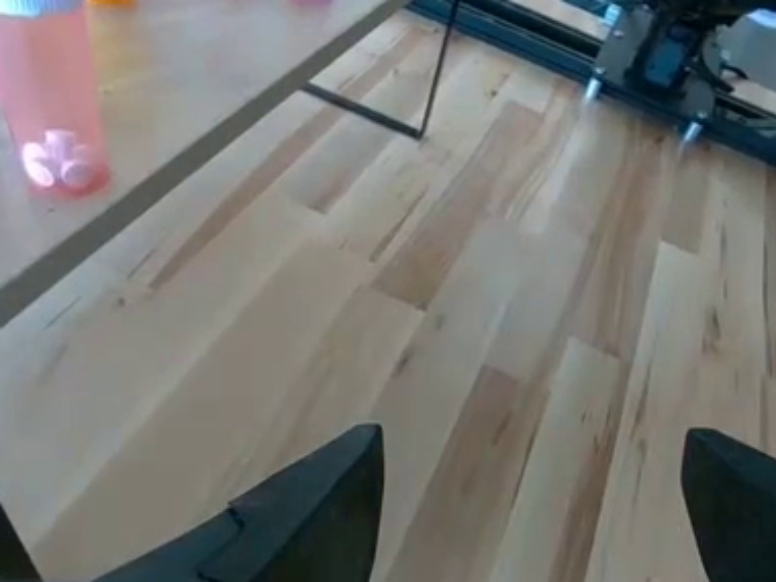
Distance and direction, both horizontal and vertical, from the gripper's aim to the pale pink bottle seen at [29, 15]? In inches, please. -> 4.7 to the left, 3.0 up
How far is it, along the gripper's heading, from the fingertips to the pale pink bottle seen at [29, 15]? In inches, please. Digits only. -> 3.1
